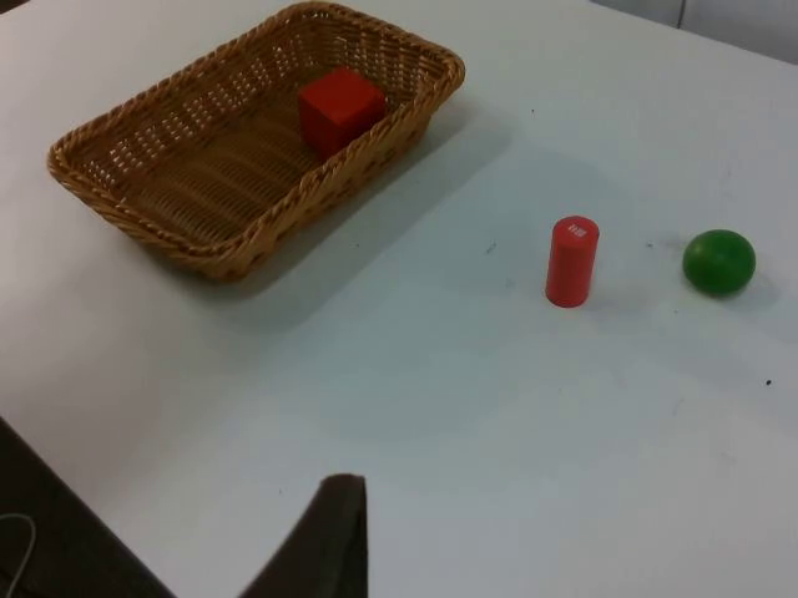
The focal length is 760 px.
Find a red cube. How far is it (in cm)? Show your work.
Position in the image: (342, 105)
Endpoints: (302, 133), (369, 84)
Span in the image = sqrt((369 - 302)^2 + (133 - 84)^2) = 83 px
Actual span: about 6.8 cm
Distance = focal length * actual span / span in the image = 760 * 6.8 / 83 = 62.3 cm
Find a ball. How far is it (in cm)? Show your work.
Position in the image: (718, 262)
Endpoints: (718, 229), (718, 295)
Span in the image = 295 - 229 = 66 px
Actual span: about 4.4 cm
Distance = focal length * actual span / span in the image = 760 * 4.4 / 66 = 50.7 cm
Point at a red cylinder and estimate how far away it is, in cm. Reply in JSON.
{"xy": [575, 236], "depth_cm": 48.0}
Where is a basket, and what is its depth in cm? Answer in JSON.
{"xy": [201, 167], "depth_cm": 62.9}
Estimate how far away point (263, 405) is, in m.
0.484
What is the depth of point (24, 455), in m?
0.481
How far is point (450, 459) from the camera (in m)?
0.449
